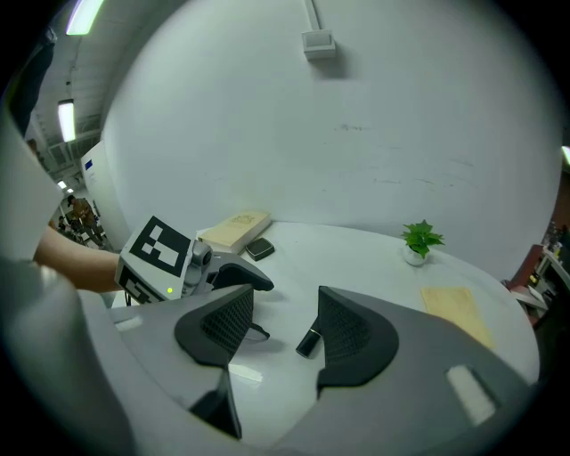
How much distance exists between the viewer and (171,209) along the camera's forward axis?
0.769 metres

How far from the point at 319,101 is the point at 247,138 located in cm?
26.1

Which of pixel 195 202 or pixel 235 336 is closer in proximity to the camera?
pixel 235 336

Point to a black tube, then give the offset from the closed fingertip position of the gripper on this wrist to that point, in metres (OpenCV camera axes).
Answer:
[307,343], offset (0.039, 0.117, 0.046)

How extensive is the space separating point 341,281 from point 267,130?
474 millimetres

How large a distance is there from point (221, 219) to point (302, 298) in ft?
1.810

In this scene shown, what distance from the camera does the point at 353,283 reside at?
0.252m

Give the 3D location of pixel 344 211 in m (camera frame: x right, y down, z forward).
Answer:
(0.198, -0.041, 0.430)

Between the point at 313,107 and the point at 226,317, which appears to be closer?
the point at 226,317

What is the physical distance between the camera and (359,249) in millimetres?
340

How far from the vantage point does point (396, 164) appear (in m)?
0.311

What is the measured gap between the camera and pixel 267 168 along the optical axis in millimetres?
445

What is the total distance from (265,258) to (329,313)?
28.5cm

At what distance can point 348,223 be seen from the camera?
1.453 ft

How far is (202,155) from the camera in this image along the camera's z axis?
49.7cm

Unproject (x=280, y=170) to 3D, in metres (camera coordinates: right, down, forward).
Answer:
(-0.017, -0.179, 0.435)

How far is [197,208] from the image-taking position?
0.662m

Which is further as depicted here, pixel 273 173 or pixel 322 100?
pixel 273 173
